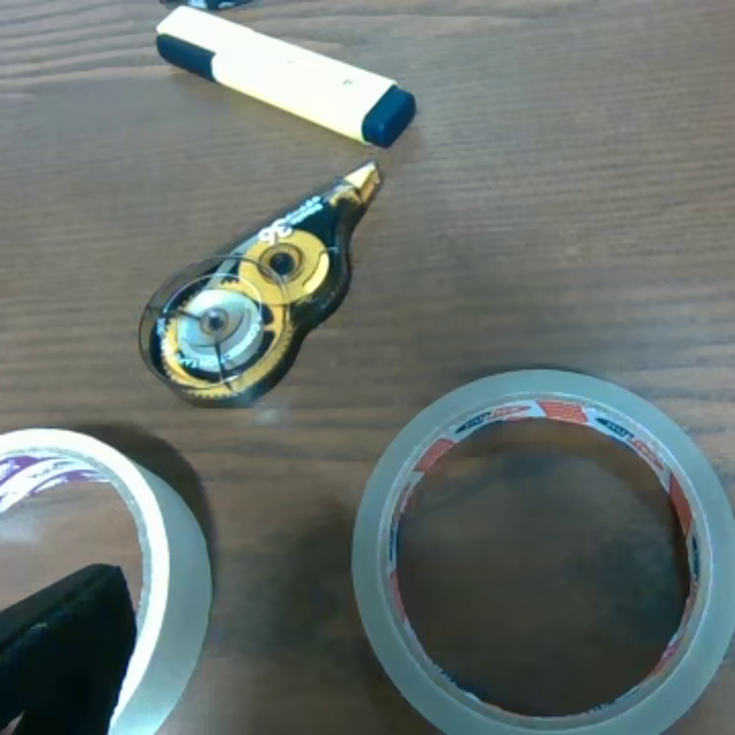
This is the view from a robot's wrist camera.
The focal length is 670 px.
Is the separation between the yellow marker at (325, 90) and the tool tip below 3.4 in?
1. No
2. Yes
1

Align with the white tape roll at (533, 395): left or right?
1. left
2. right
2

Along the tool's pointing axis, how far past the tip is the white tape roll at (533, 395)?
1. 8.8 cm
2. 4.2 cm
1

